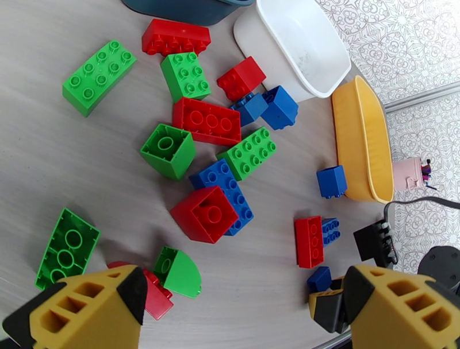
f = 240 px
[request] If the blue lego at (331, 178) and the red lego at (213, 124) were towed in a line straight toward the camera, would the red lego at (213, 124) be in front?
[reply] yes
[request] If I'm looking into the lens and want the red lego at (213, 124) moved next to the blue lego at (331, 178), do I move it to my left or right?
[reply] left
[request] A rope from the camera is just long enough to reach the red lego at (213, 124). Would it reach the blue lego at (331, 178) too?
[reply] no
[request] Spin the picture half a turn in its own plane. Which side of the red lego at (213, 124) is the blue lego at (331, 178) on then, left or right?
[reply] left
